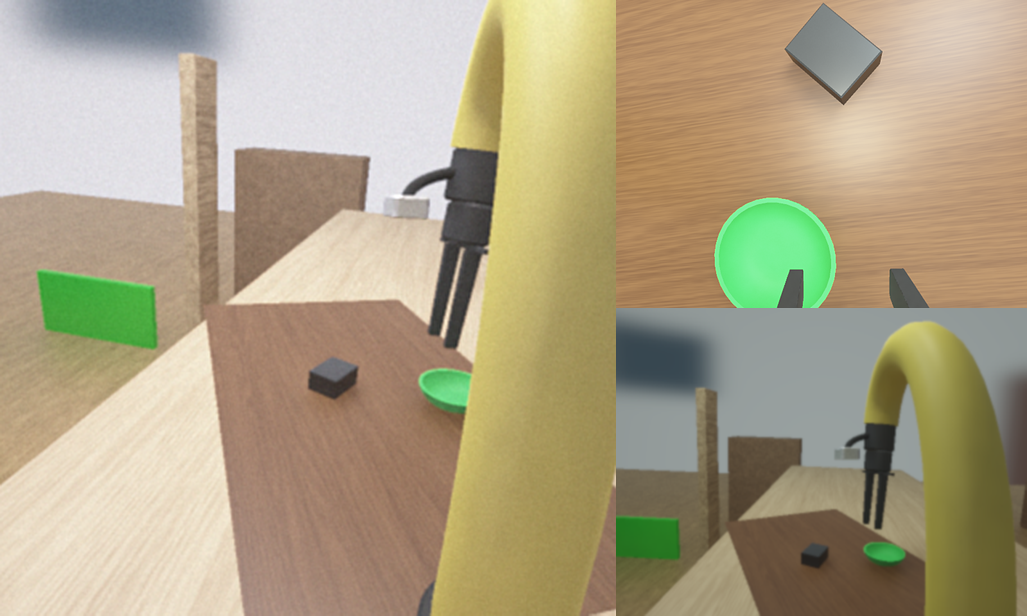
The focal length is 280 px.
Query: Based on this photo, what's the distance between the spot at 879,295 and the spot at 820,73 in metres?
Result: Around 0.158 m
Query: does the block at 833,53 exceed 0.3 m in distance from the camera
Result: Nope
Query: Camera-to-bowl at 771,253 range in metres?
Result: Around 0.204 m
Query: camera to the spot at 964,11 distance pls
Give it in metres.
Result: Around 0.191 m
Query: Guess how far the spot at 977,18 is from the lens. Give it in metres.
Result: Around 0.190 m
Query: the depth at the spot at 879,295 in metres?
Result: Around 0.197 m
Query: So how far away from us is the spot at 813,267 in this picture in metres?
Result: Around 0.198 m
